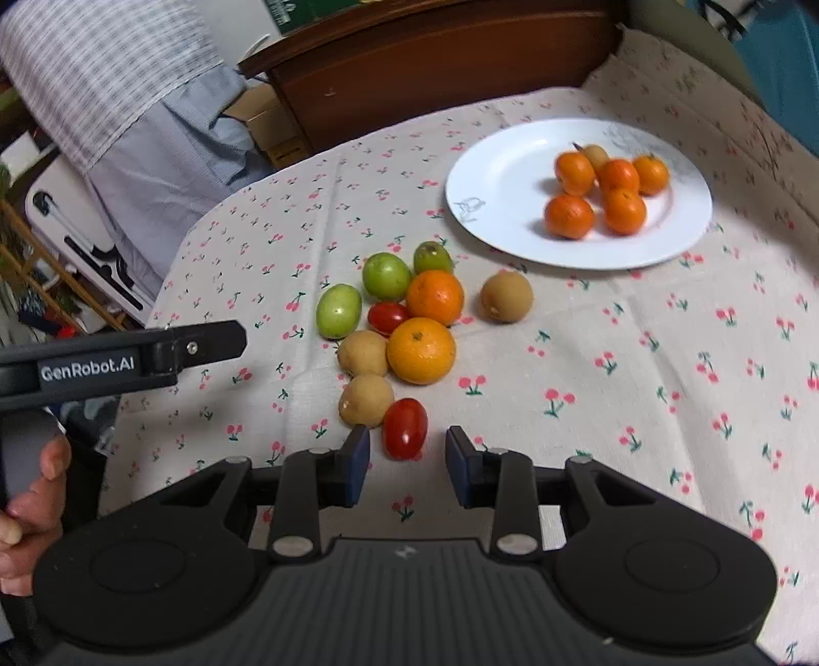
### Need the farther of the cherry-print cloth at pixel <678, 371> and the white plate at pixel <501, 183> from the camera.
The white plate.

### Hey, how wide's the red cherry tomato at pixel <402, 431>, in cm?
About 2.1 centimeters.

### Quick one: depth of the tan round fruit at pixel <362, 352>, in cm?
About 19.7 centimeters.

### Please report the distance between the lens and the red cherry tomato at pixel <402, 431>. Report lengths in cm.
About 16.7 centimeters.

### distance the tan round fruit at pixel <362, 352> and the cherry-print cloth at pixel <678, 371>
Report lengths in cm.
About 16.2 centimeters.

